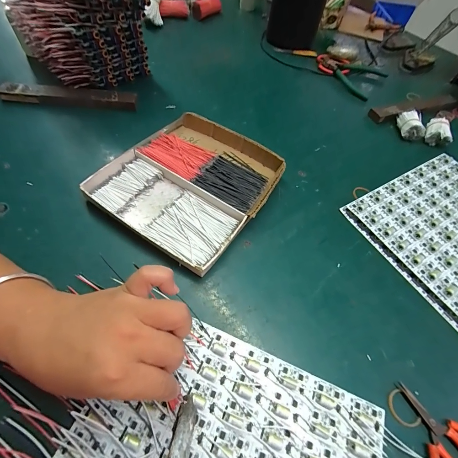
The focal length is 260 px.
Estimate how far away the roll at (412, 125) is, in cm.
46.1
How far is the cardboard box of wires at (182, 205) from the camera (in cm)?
34.5
